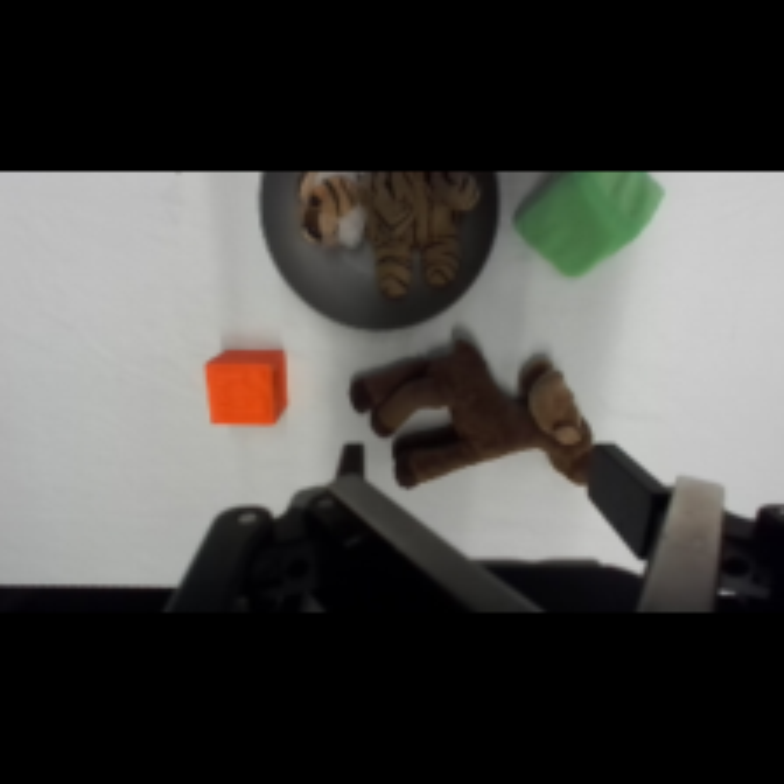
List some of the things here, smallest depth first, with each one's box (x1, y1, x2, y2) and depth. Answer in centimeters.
tiger plush toy: [301, 172, 480, 301]; 28.9 cm
green cloth object: [514, 172, 665, 276]; 32.6 cm
dark gray bowl: [262, 172, 500, 329]; 35.8 cm
orange cube: [206, 350, 287, 427]; 36.1 cm
brown plush toy: [350, 343, 592, 486]; 37.4 cm

